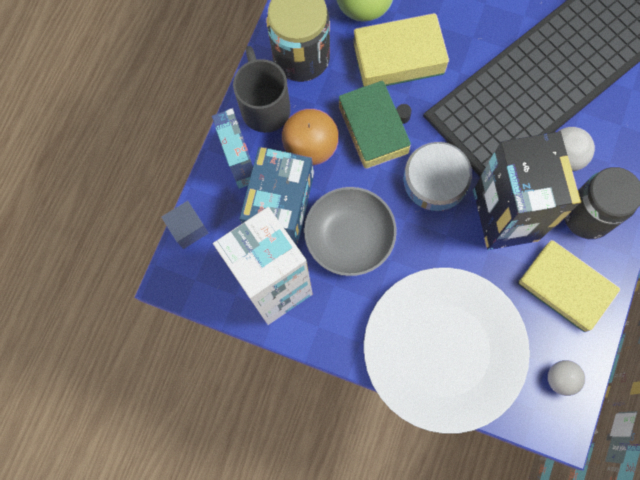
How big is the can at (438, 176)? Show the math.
Real span ≈ 8.8 cm
Edges: (438, 142), (438, 210)
Apparent span = 210 - 142 = 68 px
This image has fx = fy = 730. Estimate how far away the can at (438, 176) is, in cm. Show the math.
Depth = focal length · real span / apparent span = 730 · 8.8 / 68 = 94.5 cm
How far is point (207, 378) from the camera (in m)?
1.679
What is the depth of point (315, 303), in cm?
93.1
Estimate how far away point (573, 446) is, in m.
0.880
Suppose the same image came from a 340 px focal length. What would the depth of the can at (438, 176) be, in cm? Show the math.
Depth = focal length · real span / apparent span = 340 · 8.8 / 68 = 44.0 cm
